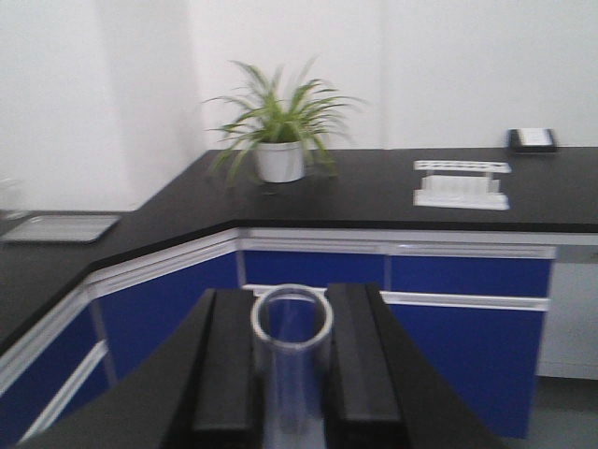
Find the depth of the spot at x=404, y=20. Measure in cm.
162.6 centimeters or so.
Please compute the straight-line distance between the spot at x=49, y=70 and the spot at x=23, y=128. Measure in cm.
17.6 centimeters
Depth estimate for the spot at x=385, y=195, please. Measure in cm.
It's 127.6 centimeters away.
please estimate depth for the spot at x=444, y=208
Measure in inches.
Estimated at 46.2 inches.
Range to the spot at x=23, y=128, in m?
Around 1.192 meters.
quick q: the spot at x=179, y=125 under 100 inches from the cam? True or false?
true
